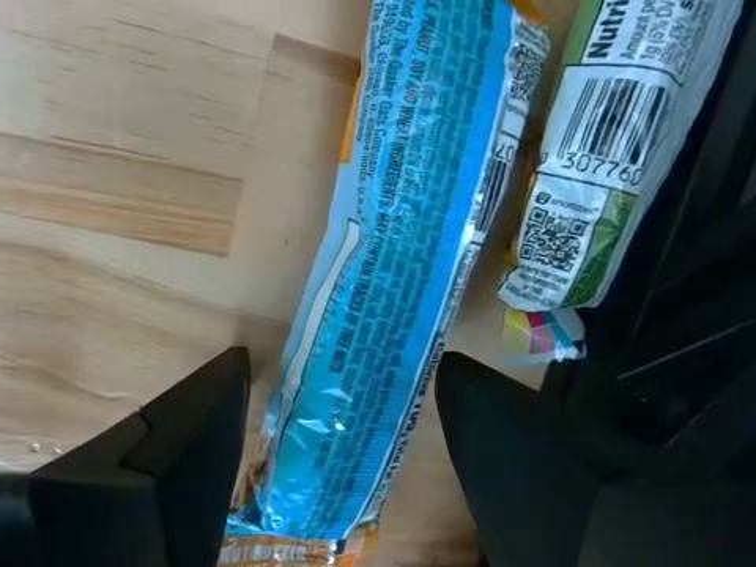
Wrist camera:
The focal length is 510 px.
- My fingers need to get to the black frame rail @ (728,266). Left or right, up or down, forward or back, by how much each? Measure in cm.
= right by 7.9 / up by 2.3 / forward by 0.5
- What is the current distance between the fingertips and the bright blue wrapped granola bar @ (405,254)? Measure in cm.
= 3.3
